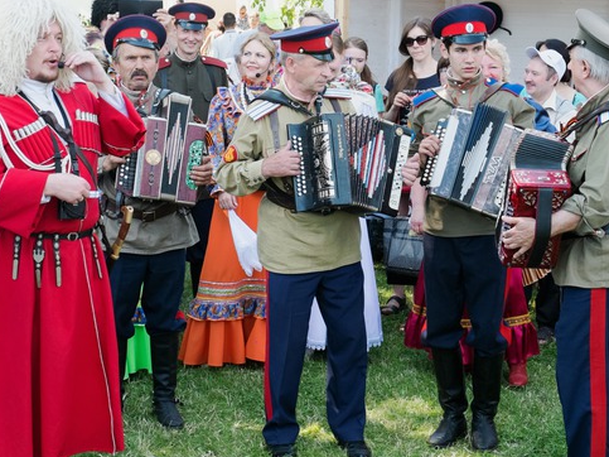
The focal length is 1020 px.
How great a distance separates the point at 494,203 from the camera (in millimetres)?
5008

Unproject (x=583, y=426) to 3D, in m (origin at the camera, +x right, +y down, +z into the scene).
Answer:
(1.20, 0.85, 4.45)

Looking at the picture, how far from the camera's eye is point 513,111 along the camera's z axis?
17.1 ft

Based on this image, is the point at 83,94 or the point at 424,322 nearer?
the point at 83,94

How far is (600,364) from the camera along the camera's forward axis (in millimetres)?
4396

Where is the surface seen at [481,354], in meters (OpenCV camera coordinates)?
(0.93, 0.66, 5.41)

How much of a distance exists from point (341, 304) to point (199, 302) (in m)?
1.81

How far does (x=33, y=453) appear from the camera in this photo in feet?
13.7

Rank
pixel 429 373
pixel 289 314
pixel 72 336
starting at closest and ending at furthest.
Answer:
1. pixel 72 336
2. pixel 289 314
3. pixel 429 373

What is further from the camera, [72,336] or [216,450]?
[216,450]

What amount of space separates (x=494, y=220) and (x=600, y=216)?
1.03 m

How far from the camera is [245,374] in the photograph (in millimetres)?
6587

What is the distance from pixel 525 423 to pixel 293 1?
8.41 meters

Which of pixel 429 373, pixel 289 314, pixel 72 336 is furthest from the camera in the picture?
pixel 429 373

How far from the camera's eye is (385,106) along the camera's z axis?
8.90 metres

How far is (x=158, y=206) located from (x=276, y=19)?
25.3 feet

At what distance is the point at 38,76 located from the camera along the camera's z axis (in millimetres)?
4076

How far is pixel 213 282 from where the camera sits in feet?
22.0

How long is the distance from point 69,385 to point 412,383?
2.82 metres

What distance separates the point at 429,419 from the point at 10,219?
288 cm

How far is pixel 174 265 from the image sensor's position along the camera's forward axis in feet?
18.6

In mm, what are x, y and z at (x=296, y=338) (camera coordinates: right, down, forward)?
(-39, 554, 5134)

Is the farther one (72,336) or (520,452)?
(520,452)
